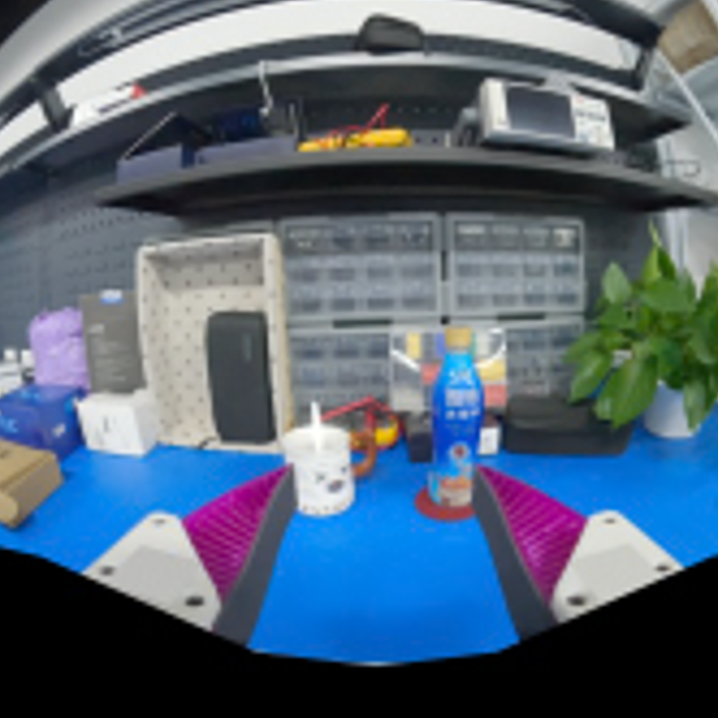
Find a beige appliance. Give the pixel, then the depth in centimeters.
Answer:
(179,348), 54.0 centimeters

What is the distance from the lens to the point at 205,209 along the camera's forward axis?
626 millimetres

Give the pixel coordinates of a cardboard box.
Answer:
(2, 482)

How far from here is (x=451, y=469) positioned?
335 mm

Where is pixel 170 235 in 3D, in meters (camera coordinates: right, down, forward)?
(-0.376, -0.233, 0.651)

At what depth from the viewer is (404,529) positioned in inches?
12.75

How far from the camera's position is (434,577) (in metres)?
0.26

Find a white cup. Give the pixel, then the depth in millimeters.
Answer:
[322, 469], 332 millimeters

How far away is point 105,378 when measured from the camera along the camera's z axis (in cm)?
50.5

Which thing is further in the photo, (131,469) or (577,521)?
(131,469)

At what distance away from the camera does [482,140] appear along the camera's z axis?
36.1 cm

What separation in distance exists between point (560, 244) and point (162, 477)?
0.64 metres

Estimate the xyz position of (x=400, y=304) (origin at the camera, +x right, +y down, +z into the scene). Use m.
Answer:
(0.056, -0.074, 0.517)

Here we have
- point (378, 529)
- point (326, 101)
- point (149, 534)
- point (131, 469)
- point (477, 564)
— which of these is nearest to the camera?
point (149, 534)

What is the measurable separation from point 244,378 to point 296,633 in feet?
1.09

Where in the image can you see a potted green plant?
(689, 335)

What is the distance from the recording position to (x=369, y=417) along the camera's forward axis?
1.603 feet

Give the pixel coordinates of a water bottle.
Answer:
(456, 434)

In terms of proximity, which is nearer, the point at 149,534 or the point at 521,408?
the point at 149,534

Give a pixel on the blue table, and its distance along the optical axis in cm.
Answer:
(378, 568), 27.4 cm

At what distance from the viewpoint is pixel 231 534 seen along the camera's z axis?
0.10 metres

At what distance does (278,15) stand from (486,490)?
0.87 m

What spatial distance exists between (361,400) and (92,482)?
395mm
